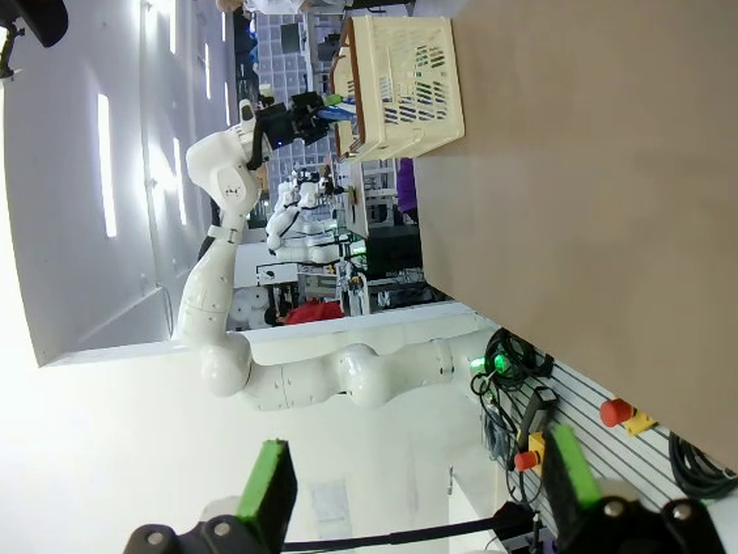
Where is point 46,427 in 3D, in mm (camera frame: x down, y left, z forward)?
(731, 1613, 1885)

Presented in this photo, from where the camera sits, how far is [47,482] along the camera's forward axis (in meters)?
1.91

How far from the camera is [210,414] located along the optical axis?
1.98 metres

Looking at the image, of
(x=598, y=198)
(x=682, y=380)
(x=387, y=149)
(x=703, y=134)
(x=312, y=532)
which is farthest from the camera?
(x=312, y=532)

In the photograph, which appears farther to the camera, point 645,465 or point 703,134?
point 645,465

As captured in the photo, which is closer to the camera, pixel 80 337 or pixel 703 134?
pixel 703 134

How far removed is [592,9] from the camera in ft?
1.44

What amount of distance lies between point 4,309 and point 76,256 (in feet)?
2.52

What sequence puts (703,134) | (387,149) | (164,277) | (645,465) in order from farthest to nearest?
1. (164,277)
2. (387,149)
3. (645,465)
4. (703,134)

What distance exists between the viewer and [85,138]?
8.965 ft

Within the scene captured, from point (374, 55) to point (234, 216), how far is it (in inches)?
17.09

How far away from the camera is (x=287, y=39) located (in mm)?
7061

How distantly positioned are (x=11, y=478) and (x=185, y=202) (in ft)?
11.50

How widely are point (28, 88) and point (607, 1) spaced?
2810 millimetres

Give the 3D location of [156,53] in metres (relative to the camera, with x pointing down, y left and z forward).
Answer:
(-2.263, 2.149, 4.075)

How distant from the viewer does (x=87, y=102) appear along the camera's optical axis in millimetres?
2734

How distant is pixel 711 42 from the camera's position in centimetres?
29.3

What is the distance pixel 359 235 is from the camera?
363.3 centimetres

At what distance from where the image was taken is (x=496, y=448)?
3.869ft

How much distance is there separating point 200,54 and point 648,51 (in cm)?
646.3

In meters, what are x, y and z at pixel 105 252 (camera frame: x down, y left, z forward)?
(-0.183, 1.824, 2.925)

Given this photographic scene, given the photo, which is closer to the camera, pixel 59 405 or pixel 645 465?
pixel 645 465

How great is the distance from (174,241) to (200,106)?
2245 mm
